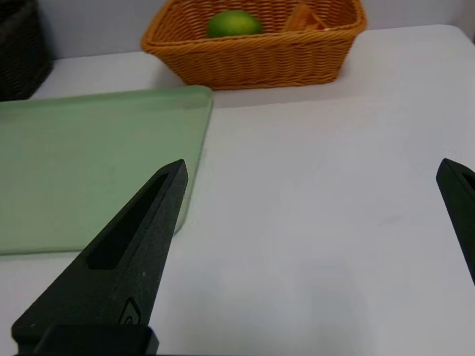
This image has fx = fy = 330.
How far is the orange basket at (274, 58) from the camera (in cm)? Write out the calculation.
Physical span ≈ 26.6 cm
Opposite edges: (141, 44), (352, 44)
Apparent span = 352 − 141 = 211 px
Distance from the camera = focal length × physical span ÷ apparent span = 330 × 26.6 ÷ 211 = 41.6 cm
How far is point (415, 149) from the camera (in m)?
0.366
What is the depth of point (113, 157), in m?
0.398
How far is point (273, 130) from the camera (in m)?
0.410
